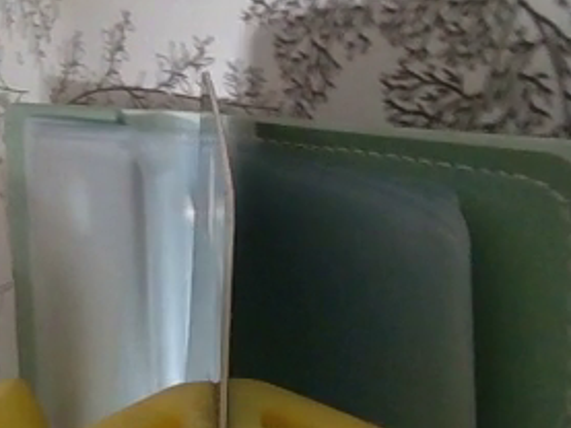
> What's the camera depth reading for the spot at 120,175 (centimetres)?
Along the camera's viewing axis, the spot at 120,175 is 15.1cm out.
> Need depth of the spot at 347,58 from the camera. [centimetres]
The spot at 347,58 sits 10.7cm from the camera.
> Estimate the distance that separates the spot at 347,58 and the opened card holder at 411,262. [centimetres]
Measured point to point, the spot at 347,58 and the opened card holder at 411,262 are 2.9cm apart.
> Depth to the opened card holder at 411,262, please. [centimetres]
Looking through the camera, the opened card holder at 411,262 is about 9.5cm away.
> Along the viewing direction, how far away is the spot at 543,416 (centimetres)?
The picture puts the spot at 543,416 at a depth of 8.5cm.
